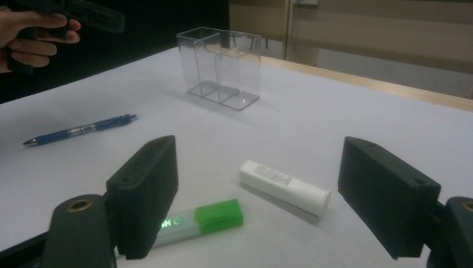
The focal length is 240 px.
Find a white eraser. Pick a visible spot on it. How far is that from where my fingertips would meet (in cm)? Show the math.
Where the fingertips would meet: at (255, 148), depth: about 11.2 cm
White eraser: at (278, 184), depth: about 22.9 cm
Ahead = object depth - fingertip depth = 22.9 - 11.2 = 11.7 cm
Right of the fingertips: about 3.1 cm
Down from the fingertips: about 4.1 cm
Total distance = sqrt(ahead^2 + right^2 + down^2) = sqrt(11.7^2 + 3.1^2 + 4.1^2) = 12.8 cm
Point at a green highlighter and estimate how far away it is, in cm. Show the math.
Position in the image: (212, 218)
Edge pixels: (193, 209), (199, 234)
Size in the image = sqrt((199 - 193)^2 + (234 - 209)^2) = 26 px
Physical size: about 2.2 cm
Distance = focal length * physical size / size in the image = 240 * 2.2 / 26 = 20.3 cm
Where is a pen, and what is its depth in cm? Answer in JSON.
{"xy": [122, 120], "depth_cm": 36.2}
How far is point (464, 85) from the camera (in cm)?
132.6
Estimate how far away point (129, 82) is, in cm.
49.3
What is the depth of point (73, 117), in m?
0.388
